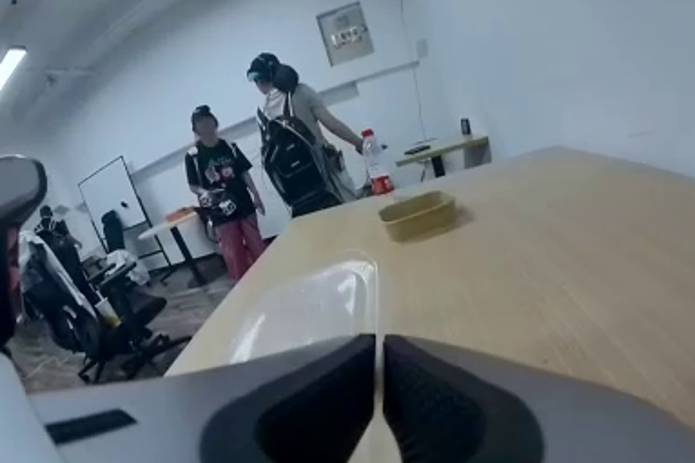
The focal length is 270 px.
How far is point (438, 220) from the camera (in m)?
0.565
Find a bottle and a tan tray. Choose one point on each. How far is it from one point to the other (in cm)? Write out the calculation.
Bottle: pixel (371, 151), depth ≈ 78.1 cm
Tan tray: pixel (423, 213), depth ≈ 55.3 cm
Difference across the image ≈ 20.0 cm
Depth difference = 78.1 − 55.3 = 22.8 cm
Straight-line distance = √(difference across the image² + depth difference²) = √(20.0² + 22.8²) = 30.3 cm
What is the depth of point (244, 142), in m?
2.996
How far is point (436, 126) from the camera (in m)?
2.715
